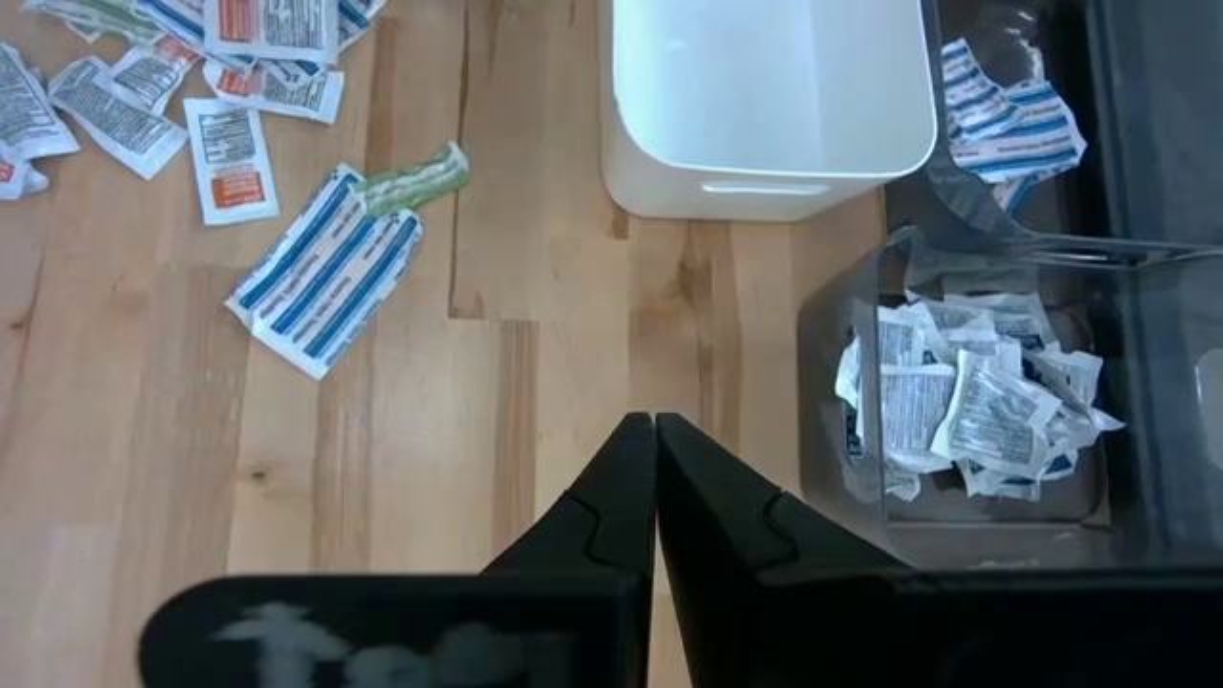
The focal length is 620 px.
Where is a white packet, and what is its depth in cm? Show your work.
Pixel: (236, 182)
Edges: (221, 101), (242, 220)
Size in the image = √((242 - 221)² + (220 - 101)²) = 121 px
Actual size ≈ 5.9 cm
Distance = focal length · actual size / size in the image = 620 · 5.9 / 121 = 30.2 cm
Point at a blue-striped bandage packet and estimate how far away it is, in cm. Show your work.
Pixel: (308, 299)
Edges: (269, 346), (373, 219)
Size in the image = √((373 - 269)² + (346 - 219)²) = 164 px
Actual size ≈ 7.5 cm
Distance = focal length · actual size / size in the image = 620 · 7.5 / 164 = 28.4 cm
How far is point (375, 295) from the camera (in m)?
0.292
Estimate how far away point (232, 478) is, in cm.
27.0
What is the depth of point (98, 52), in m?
0.285
